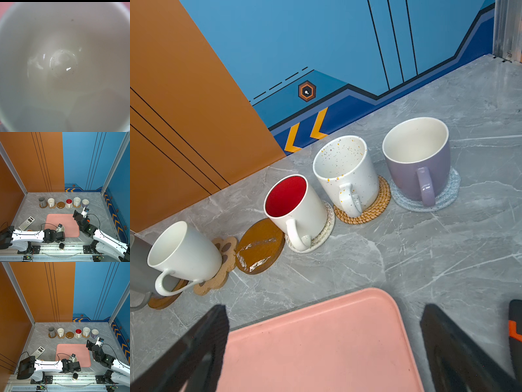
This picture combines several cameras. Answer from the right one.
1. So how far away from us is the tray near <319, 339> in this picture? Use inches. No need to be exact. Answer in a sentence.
Measured from the camera, the tray near <319, 339> is 11 in away.
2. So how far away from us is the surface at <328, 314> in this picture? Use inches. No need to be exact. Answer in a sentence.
Measured from the camera, the surface at <328, 314> is 12 in away.
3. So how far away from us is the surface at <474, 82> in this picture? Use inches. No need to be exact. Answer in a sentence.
Measured from the camera, the surface at <474, 82> is 18 in away.
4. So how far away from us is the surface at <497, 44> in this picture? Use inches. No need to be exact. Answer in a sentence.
Measured from the camera, the surface at <497, 44> is 20 in away.
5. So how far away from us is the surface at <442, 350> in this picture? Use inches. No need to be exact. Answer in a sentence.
Measured from the camera, the surface at <442, 350> is 3 in away.
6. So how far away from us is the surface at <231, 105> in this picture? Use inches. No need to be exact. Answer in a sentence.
Measured from the camera, the surface at <231, 105> is 21 in away.
